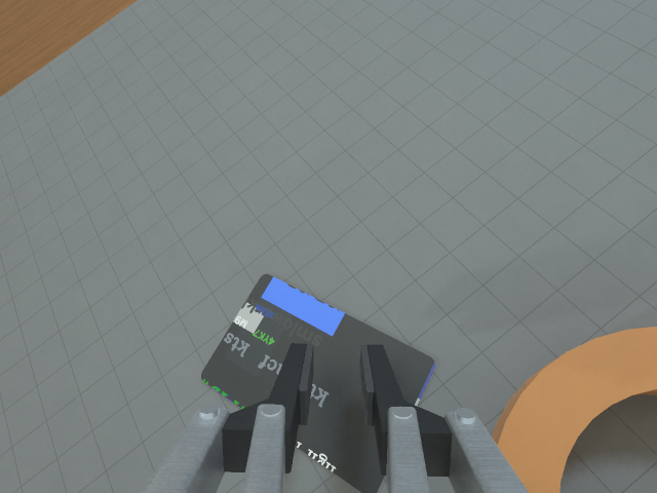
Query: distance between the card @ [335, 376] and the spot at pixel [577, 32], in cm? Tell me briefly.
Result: ~20.3 cm
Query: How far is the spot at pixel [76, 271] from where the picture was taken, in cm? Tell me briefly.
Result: That's 22.0 cm.
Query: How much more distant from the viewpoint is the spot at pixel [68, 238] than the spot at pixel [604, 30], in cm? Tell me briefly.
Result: I'd say 3.2 cm.
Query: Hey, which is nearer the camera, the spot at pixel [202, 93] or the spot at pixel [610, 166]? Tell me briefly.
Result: The spot at pixel [610, 166] sits closer.
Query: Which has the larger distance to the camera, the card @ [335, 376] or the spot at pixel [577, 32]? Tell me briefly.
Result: The spot at pixel [577, 32] is more distant.
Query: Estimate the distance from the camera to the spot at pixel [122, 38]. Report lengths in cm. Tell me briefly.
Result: Depth: 30.0 cm.
